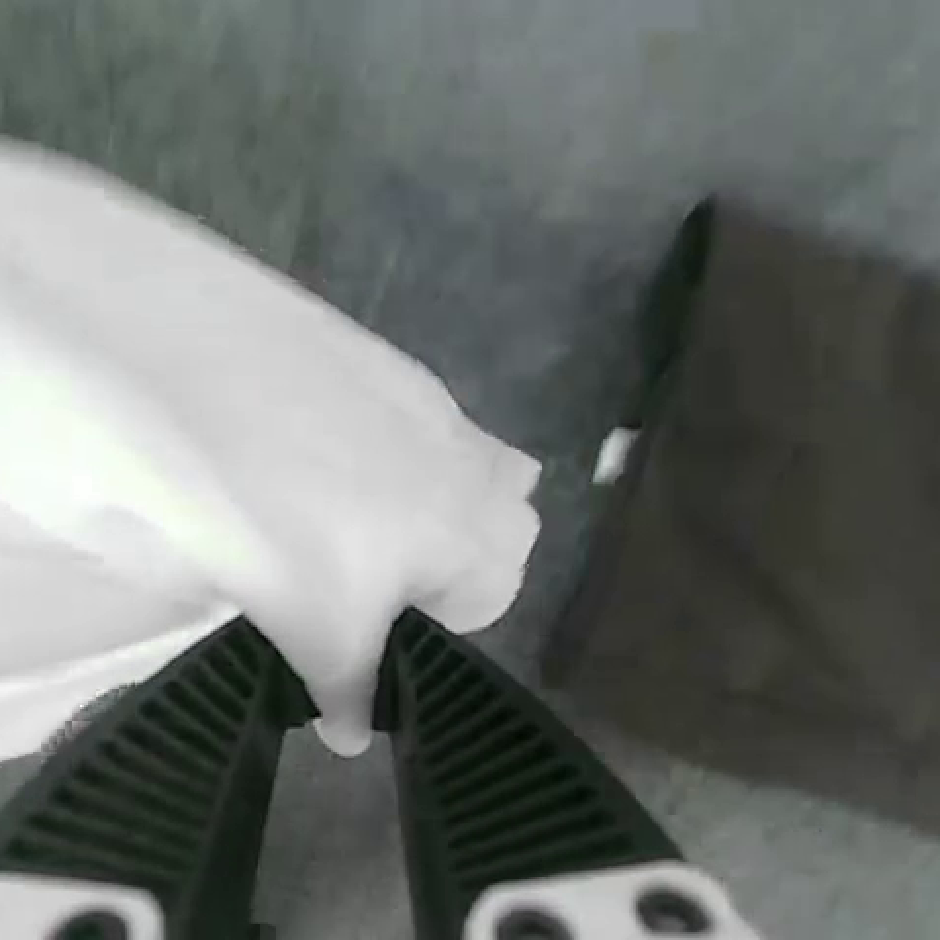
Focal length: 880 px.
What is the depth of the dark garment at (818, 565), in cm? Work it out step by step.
Physical size ≈ 16.8 cm
Edge pixels: (757, 779), (904, 271)
Size in pixels = √((904 - 757)² + (779 - 271)²) = 529 px
Depth = focal length × physical size / size in pixels = 880 × 16.8 / 529 = 27.9 cm
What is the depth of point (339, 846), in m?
0.281
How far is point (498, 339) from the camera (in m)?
0.278
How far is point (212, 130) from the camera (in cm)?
26.8
